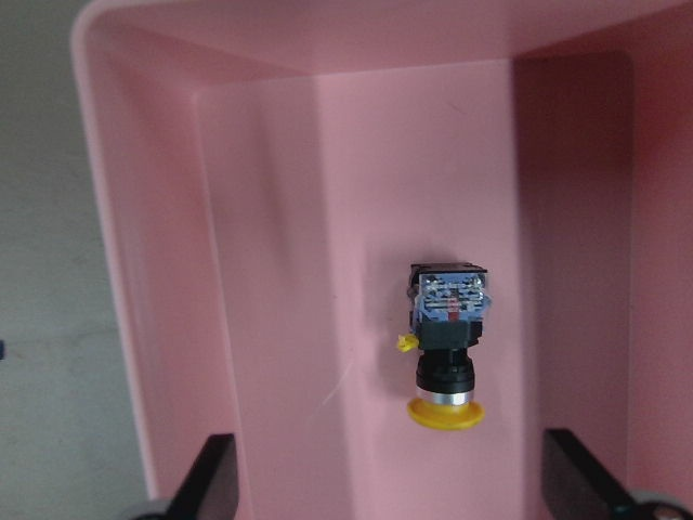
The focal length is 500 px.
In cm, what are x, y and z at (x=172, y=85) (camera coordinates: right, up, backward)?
(-7.6, 7.6, -21.8)

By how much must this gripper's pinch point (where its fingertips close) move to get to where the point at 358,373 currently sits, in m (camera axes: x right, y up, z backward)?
(-0.006, -0.002, -0.109)

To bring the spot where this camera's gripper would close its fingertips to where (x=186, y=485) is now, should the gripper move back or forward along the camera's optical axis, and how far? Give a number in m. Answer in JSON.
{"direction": "back", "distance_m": 0.044}

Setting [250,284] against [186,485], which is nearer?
[186,485]

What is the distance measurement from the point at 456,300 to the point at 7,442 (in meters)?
0.252

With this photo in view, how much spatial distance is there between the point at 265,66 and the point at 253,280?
103 mm

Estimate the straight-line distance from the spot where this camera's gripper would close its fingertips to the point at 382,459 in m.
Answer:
0.129

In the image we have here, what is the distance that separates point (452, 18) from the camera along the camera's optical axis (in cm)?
18.4

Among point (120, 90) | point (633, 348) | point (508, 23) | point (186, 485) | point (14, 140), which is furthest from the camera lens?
point (633, 348)

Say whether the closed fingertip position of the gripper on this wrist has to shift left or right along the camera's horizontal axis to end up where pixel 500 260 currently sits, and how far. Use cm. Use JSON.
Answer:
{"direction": "right", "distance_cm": 6.8}

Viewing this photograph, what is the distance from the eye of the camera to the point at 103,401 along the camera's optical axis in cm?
26.9

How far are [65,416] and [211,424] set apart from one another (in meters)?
0.095

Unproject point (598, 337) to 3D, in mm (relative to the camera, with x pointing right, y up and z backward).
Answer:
(135, -41, -272)

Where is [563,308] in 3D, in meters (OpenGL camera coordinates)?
(0.115, -0.025, -0.268)

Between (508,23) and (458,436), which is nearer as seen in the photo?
(508,23)

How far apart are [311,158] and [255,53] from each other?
2.39 inches

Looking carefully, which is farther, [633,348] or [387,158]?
[633,348]

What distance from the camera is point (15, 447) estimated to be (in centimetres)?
27.2

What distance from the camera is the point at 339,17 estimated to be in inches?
6.73

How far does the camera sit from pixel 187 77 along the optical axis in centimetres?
22.1

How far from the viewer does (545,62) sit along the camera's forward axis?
247 mm

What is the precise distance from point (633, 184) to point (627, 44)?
68mm

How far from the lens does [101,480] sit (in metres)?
0.277

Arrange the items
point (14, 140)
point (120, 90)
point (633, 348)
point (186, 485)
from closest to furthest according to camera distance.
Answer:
point (186, 485) → point (120, 90) → point (14, 140) → point (633, 348)

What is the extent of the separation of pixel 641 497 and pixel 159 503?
0.254 m

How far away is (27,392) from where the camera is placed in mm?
267

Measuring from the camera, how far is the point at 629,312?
270mm
